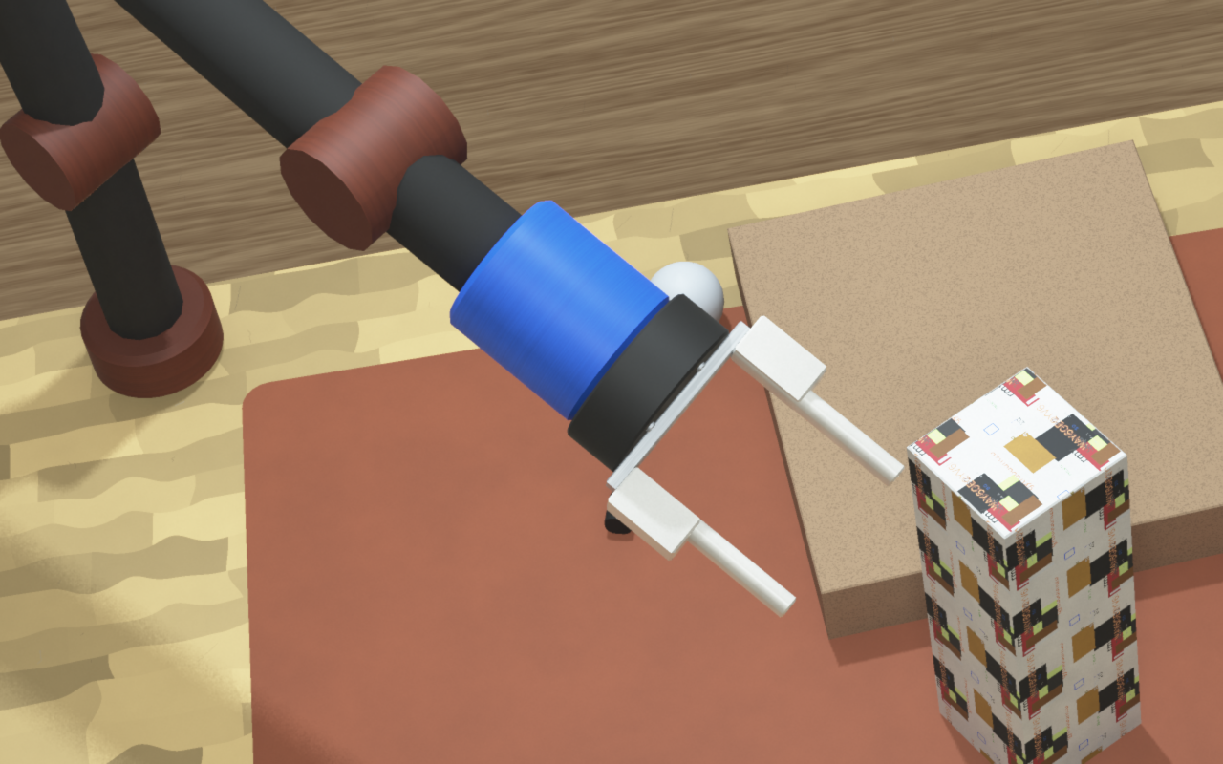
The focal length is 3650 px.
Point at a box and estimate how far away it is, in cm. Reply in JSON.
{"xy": [1028, 576], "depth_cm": 162.0}
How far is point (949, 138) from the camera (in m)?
2.877
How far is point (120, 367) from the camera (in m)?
1.972
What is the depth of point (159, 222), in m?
2.939
